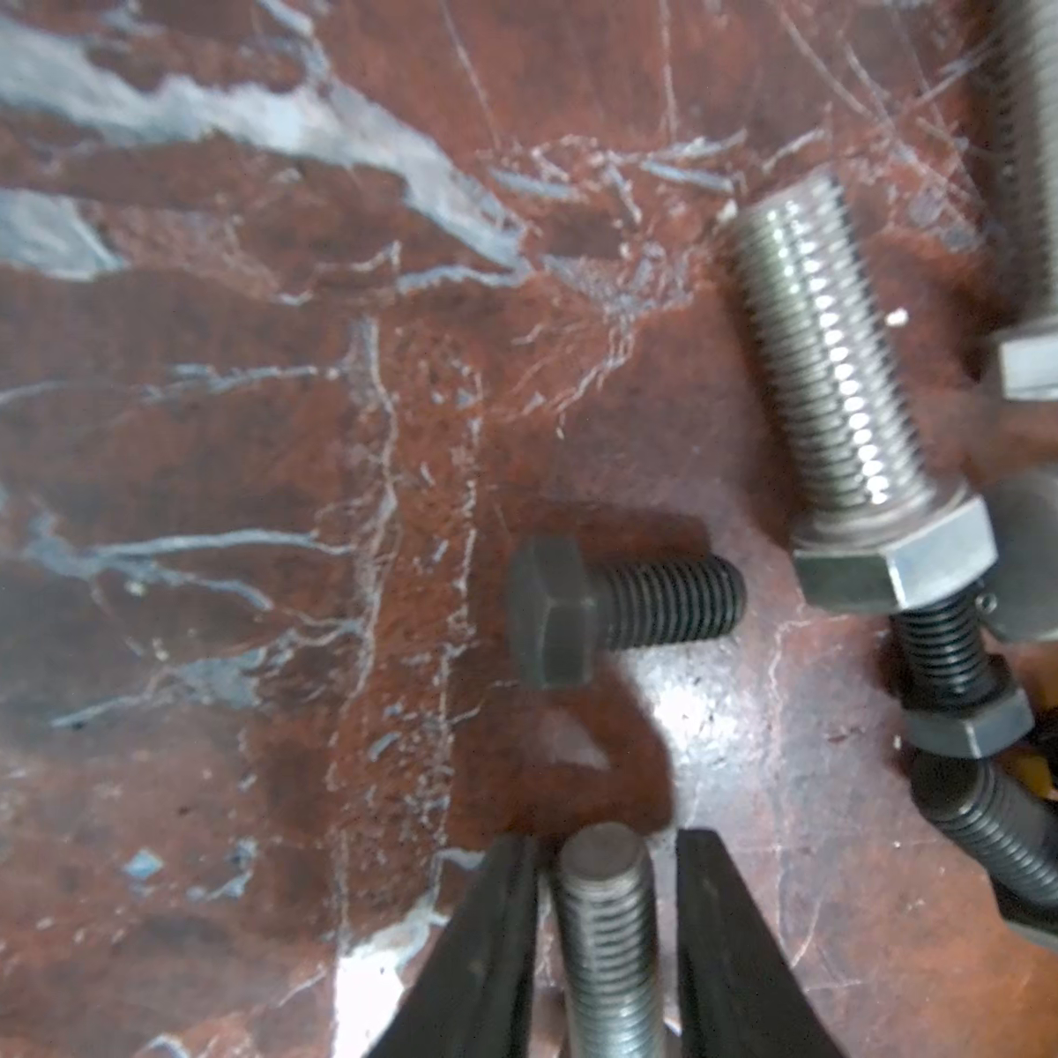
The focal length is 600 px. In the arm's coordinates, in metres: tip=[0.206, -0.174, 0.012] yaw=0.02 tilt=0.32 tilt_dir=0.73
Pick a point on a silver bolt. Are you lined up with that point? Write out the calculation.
Silver bolt: at (604, 934)
Going straight down, the gripper lands at: (605, 863)
Offset right in the picture ≈ -0.002 m
Offset up in the picture ≈ -0.005 m
Picture right, in the arm's axes = (cos(yaw), sin(yaw)) = (cos(0.02), sin(0.02)) = (1.000, 0.020)
Picture up, in the arm's axes = (-sin(yaw), cos(yaw)) = (-0.020, 1.000)
Move = offset right * picture right + offset up * picture up = -0.002 * (1.000, 0.020) + (-0.005) * (-0.020, 1.000) = (-0.002, -0.005) m
Goal = tip + move = (0.206, -0.174) + (-0.002, -0.005) = (0.204, -0.179) m
Length of the move = sqrt((-0.002)^2 + (-0.005)^2) = 0.005 m
Lined up (within 0.02 m)? 0.005 < 0.02, so yes
